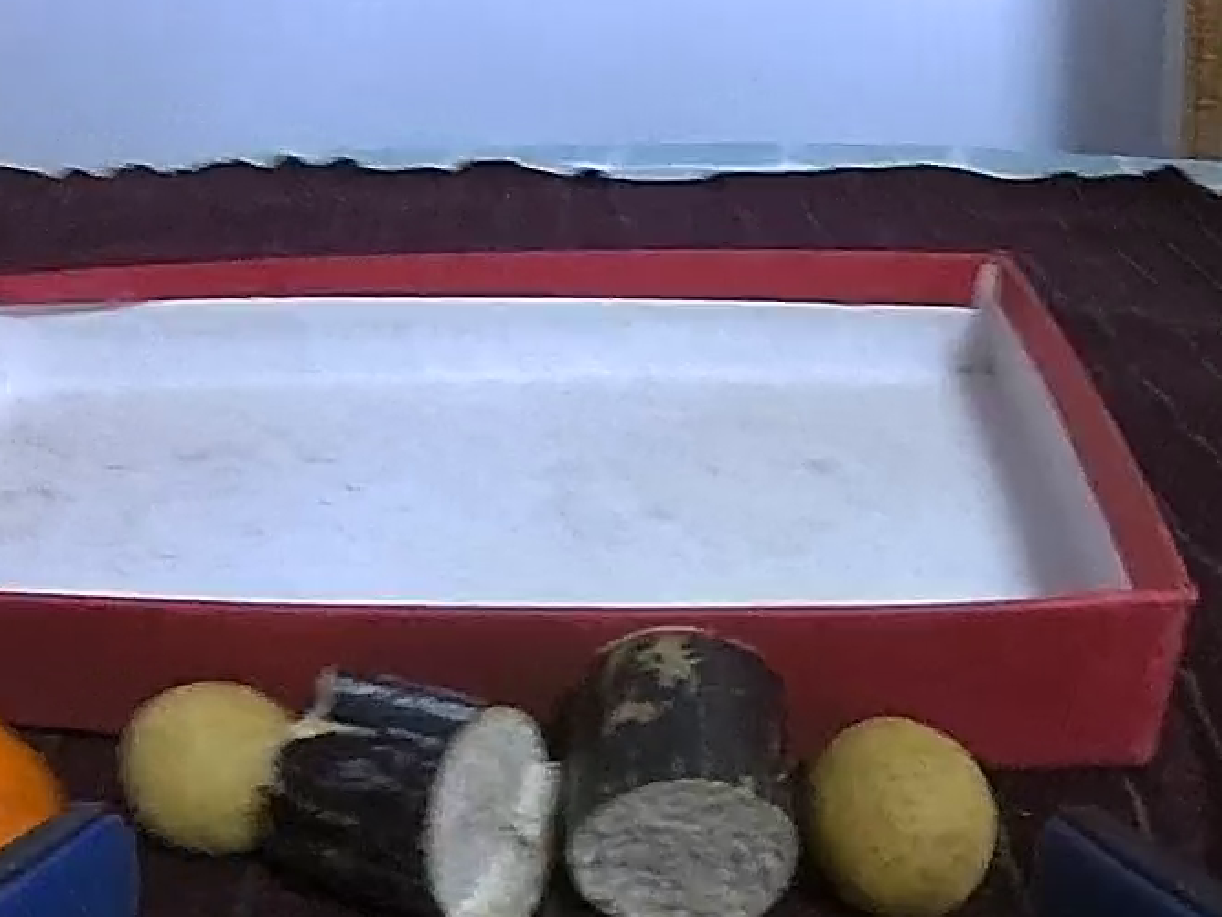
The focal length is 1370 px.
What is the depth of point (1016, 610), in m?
0.200
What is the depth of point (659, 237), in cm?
53.5
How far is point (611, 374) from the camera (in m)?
0.388
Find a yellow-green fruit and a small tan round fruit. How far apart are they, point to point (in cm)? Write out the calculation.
Yellow-green fruit: pixel (900, 811), depth ≈ 18.1 cm
Small tan round fruit: pixel (198, 745), depth ≈ 20.2 cm
Difference across the image ≈ 10.3 cm
Depth difference = 20.2 − 18.1 = 2.1 cm
Straight-line distance = √(difference across the image² + depth difference²) = √(10.3² + 2.1²) = 10.5 cm
